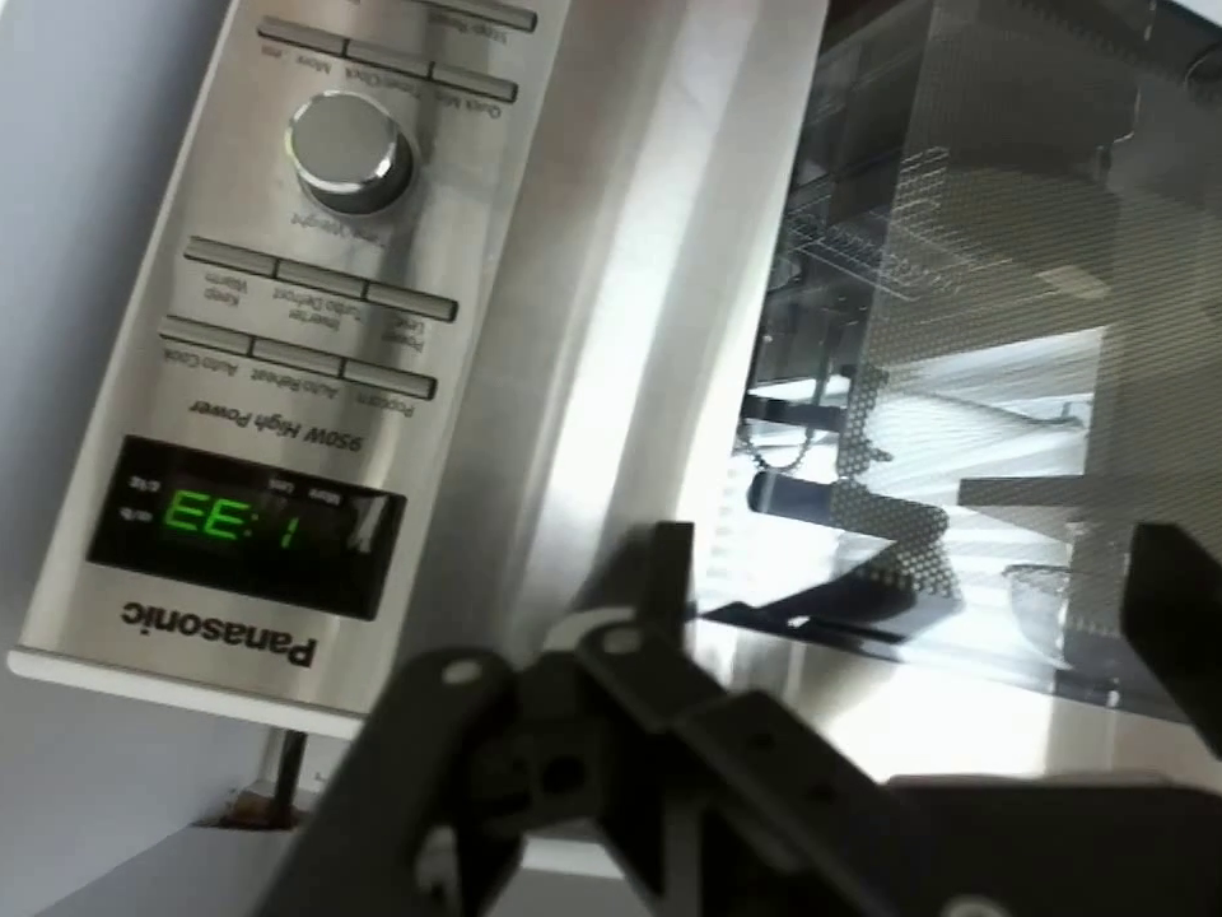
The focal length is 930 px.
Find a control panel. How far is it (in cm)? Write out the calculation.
Position in the image: (257, 320)
Edge pixels: (131, 296), (464, 384)
Span in the image = √((464 − 131)² + (384 − 296)²) = 344 px
Actual span ≈ 8.3 cm
Distance from the camera = focal length × actual span / span in the image = 930 × 8.3 / 344 = 22.4 cm
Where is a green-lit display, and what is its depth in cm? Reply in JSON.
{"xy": [245, 526], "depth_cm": 22.6}
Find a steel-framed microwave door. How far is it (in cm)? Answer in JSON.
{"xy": [625, 256], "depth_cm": 24.6}
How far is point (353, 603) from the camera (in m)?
0.227
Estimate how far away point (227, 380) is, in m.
0.229
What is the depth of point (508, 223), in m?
0.243
